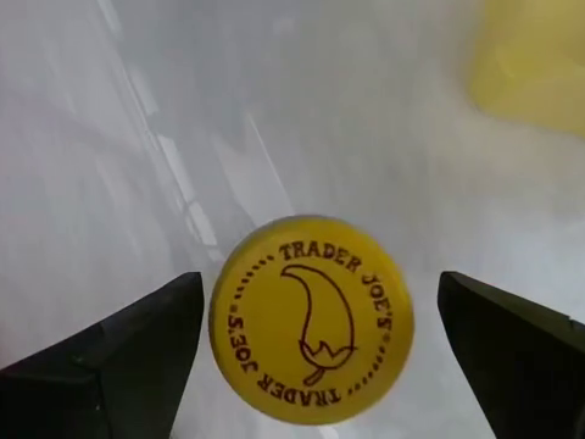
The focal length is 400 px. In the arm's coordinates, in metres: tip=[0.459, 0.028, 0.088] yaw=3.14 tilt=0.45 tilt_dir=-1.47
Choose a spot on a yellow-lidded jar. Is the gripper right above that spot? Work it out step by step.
Yellow-lidded jar: pixel (312, 320)
Where the gripper would land: (325, 288)
Gap right in the image ≈ -0.004 m
Gap up in the image ≈ -0.005 m
Image right, in the arm's axes = (cos(yaw), sin(yaw)) = (cos(3.14), sin(3.14)) = (-1.000, 0.002)
Image up, in the arm's axes = (-sin(yaw), cos(yaw)) = (-0.002, -1.000)
Move = gap right × image right + gap up × image up = -0.004 × (-1.000, 0.002) + (-0.005) × (-0.002, -1.000) = (0.004, 0.005) m
Target = tip + move = (0.459, 0.028) + (0.004, 0.005) = (0.463, 0.033) m
Length of the move = √(0.004² + 0.005²) = 0.006 m
Lined up (within 0.02 m)? 0.006 < 0.02, so yes
